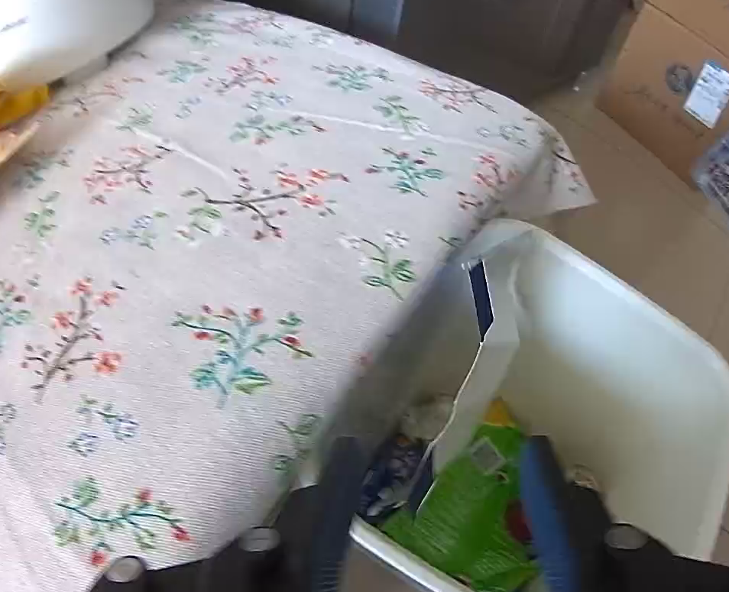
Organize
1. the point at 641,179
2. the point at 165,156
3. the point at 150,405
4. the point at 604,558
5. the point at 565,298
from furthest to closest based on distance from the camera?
the point at 641,179 → the point at 565,298 → the point at 165,156 → the point at 150,405 → the point at 604,558

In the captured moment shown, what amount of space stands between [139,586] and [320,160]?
8.53 inches

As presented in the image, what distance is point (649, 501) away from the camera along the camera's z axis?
273mm

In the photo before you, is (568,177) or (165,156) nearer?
(165,156)

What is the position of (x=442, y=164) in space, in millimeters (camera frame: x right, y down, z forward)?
(41, -72, 247)

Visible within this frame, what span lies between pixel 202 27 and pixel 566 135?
75.9 cm

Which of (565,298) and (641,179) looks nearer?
(565,298)

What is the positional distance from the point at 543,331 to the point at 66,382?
31.3cm

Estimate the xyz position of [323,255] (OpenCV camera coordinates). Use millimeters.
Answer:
(-18, -18, 204)

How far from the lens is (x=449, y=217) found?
0.730 feet

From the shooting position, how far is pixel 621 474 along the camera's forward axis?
0.338 meters

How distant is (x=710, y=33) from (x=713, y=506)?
0.936 m

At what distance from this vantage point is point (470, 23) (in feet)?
1.722

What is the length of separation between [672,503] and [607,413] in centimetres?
11.0

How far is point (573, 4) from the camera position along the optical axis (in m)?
0.692

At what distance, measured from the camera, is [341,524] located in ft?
0.273

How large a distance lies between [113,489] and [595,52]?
1.254m

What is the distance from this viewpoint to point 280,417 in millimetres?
160

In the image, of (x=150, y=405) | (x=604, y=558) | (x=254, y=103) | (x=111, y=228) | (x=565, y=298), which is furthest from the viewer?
(x=565, y=298)

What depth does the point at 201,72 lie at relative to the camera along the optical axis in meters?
0.300

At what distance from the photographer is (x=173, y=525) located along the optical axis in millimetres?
133

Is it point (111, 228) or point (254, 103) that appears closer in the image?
point (111, 228)

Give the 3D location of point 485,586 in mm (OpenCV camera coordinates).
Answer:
(91, 237, 320)
